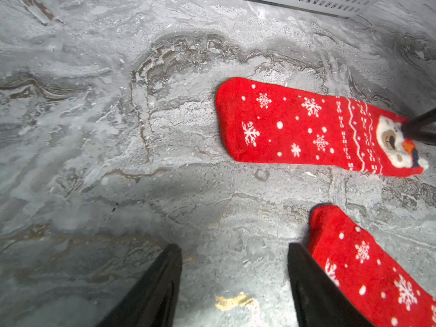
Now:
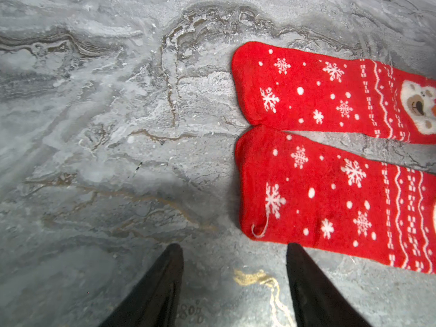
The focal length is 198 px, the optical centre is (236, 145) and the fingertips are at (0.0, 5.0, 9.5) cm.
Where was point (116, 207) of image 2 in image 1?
[94, 252]
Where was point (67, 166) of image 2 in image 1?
[39, 217]
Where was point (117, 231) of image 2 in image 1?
[97, 276]
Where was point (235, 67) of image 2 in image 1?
[218, 102]
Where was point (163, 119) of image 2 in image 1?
[137, 155]
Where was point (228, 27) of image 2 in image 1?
[197, 56]
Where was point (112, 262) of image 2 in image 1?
[93, 309]
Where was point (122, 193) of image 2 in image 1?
[99, 237]
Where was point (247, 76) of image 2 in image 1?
[230, 111]
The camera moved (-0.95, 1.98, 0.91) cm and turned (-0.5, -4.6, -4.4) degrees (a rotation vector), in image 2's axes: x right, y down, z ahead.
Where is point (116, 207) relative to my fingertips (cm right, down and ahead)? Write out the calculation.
Same point in image 1: (94, 252)
Lens distortion: small, but non-square pixels can throw off triangulation
Estimated depth: about 12.7 cm
Right of the camera: about -7.7 cm
Down from the camera: about 3.7 cm
Offset = (right, down, depth) - fingertips = (-7.7, 3.7, 12.7) - (0.0, 5.0, 9.5) = (-7.7, -1.3, 3.2) cm
If I closed now, would that point be between the fingertips? no
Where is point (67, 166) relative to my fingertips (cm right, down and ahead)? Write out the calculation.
Same point in image 1: (39, 217)
Lens distortion: small, but non-square pixels can throw off triangulation
Estimated depth: about 12.6 cm
Right of the camera = (x - centre x) * depth / focal length = (67 - 236) * 12.6 / 198 = -10.8 cm
Down from the camera = (y - centre y) * depth / focal length = (166 - 145) * 12.6 / 198 = 1.3 cm
Offset = (right, down, depth) - fingertips = (-10.8, 1.3, 12.6) - (0.0, 5.0, 9.5) = (-10.8, -3.7, 3.1) cm
If I closed now, would that point be between the fingertips? no
